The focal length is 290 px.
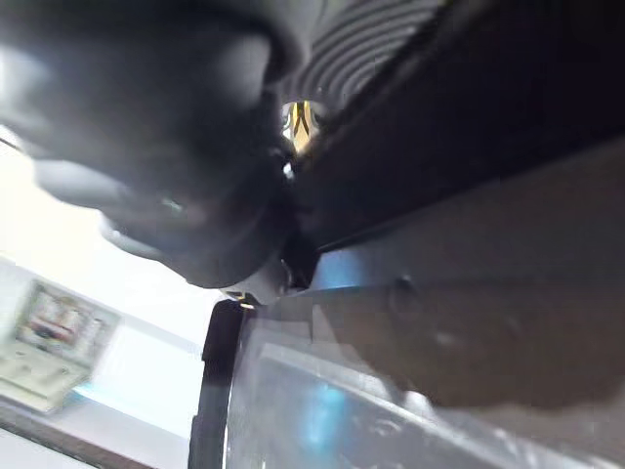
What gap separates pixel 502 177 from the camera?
0.061m

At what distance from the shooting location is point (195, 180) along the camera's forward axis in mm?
60

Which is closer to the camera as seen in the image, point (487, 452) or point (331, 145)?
point (487, 452)

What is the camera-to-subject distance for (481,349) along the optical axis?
0.207 feet

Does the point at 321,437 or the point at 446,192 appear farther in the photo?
the point at 321,437

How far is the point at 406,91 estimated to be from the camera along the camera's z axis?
66 mm

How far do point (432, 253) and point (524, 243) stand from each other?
0.070ft

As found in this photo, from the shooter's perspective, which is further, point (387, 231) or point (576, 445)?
point (387, 231)

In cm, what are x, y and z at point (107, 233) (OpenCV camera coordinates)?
(-4.7, -0.4, 7.2)

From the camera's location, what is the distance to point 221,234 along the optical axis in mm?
78

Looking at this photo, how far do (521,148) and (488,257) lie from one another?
22 millimetres

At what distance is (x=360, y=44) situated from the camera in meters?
0.056

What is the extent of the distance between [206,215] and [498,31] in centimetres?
6.4

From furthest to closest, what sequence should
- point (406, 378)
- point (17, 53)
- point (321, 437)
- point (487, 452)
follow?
1. point (321, 437)
2. point (406, 378)
3. point (487, 452)
4. point (17, 53)

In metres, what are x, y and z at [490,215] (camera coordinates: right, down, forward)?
(0.040, -0.007, 0.063)

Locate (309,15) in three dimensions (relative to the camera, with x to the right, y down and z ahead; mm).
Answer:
(1, -36, 45)

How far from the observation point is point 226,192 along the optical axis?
2.63 inches

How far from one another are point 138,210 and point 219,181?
2.0cm

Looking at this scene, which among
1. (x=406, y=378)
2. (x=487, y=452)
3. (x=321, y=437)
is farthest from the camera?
(x=321, y=437)

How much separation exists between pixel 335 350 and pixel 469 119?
87 millimetres

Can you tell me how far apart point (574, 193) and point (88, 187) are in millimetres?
88

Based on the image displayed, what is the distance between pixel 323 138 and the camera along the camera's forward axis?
8.8cm

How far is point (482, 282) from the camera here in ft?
0.211
